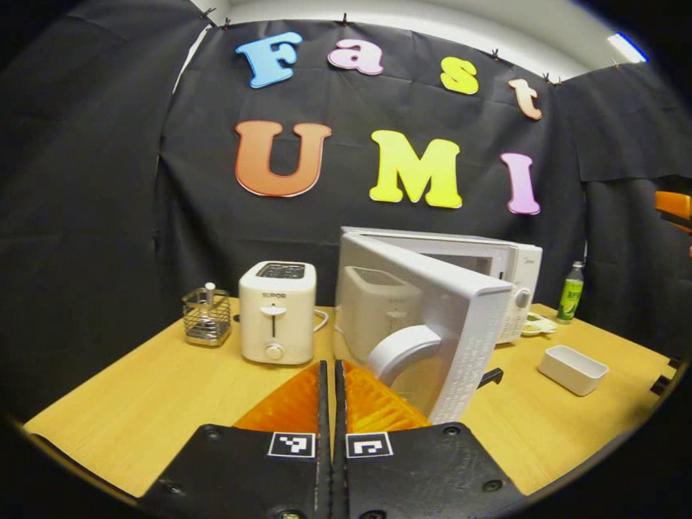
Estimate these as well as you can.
In this picture, how far from the camera is pixel (208, 418) in centimeters? Digits only.
22.4

In this picture, how far from the camera is pixel (504, 388) in centimeters? Digits only.
32.0

In this picture, how far from the camera is pixel (450, 85) in centimeters? Digits only.
76.4

In this picture, how far from the camera is pixel (303, 296) in centimeters? Digits only.
37.6

In this picture, how far from the camera is pixel (117, 220) in centimeters? Digits only.
49.7

In this picture, how far from the camera is pixel (415, 146) in centimeters? Digits only.
79.5

